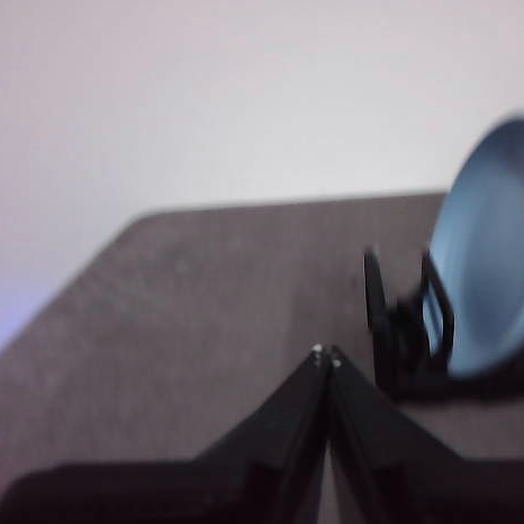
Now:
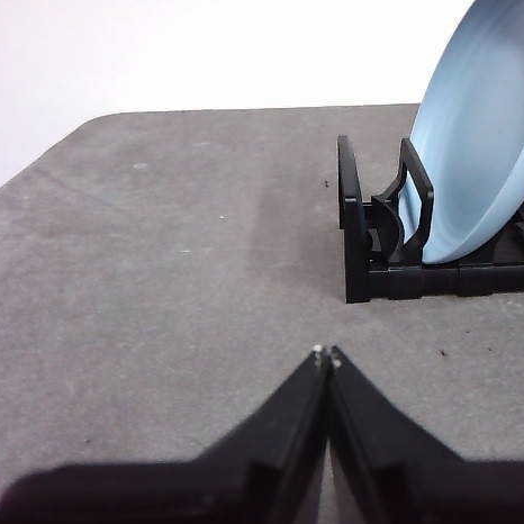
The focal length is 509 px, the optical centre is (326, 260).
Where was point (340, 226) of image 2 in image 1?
[368, 330]
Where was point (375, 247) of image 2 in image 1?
[402, 354]
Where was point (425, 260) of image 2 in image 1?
[451, 374]
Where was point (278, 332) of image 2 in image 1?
hidden
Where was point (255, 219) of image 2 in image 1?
[290, 323]
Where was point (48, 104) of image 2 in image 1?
[99, 205]
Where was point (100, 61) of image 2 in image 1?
[146, 167]
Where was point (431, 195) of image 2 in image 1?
[452, 313]
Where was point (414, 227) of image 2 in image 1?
[438, 339]
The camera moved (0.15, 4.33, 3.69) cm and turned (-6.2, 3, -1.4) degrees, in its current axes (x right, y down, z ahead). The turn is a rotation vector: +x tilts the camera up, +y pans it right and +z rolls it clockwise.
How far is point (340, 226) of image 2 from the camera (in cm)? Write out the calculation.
In image 1: (368, 330)
Lens distortion: small
Corrected for the turn = (368, 330) rotated by (6.2, -3, 1.4) degrees = (340, 275)
Disparity in y = 275 − 226 = 49 px
Pixels from centre = 275 − 260 = 15 px
Depth = (focal length × move down − pixels from centre × move ahead) / disparity = (509 × 4.33 − 15 × 3.69) / 49 = (2203.97 − 55.35) / 49 = 2148.62 / 49 = 43.8 cm
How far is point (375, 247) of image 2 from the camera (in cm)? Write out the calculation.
In image 1: (402, 354)
Lens distortion: small
Corrected for the turn = (402, 354) rotated by (6.2, -3, 1.4) degrees = (372, 299)
Disparity in y = 299 − 247 = 52 px
Pixels from centre = 299 − 260 = 39 px
Depth = (focal length × move down − pixels from centre × move ahead) / disparity = (509 × 4.33 − 39 × 3.69) / 52 = (2203.97 − 143.91) / 52 = 2060.06 / 52 = 39.6 cm
